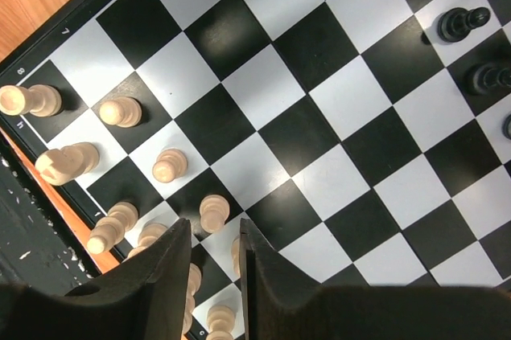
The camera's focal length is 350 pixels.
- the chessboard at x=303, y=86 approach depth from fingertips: 7.0cm
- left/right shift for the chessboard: 4.4cm to the right
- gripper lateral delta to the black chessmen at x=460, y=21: 11.5cm to the right
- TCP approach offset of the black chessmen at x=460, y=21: 8.0cm
